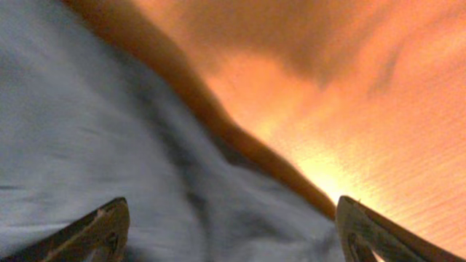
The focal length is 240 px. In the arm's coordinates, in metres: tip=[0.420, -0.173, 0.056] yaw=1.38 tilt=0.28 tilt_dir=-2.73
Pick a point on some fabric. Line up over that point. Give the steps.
Fabric: pixel (105, 140)
Where the gripper would land: (247, 161)
Error right in the image ≈ -0.108 m
Error up in the image ≈ 0.009 m
Image right, in the arm's axes = (cos(yaw), sin(yaw)) = (cos(1.38), sin(1.38)) = (0.190, 0.982)
Image up, in the arm's axes = (-sin(yaw), cos(yaw)) = (-0.982, 0.190)
Move = error right × image right + error up × image up = -0.108 × (0.190, 0.982) + 0.009 × (-0.982, 0.190) = (-0.029, -0.104) m
New position = tip + move = (0.420, -0.173) + (-0.029, -0.104) = (0.391, -0.277) m
Length of the move = √((-0.029)² + (-0.104)²) = 0.108 m
Lined up before the move (within 0.02 m)? 0.108 ≥ 0.02, so no
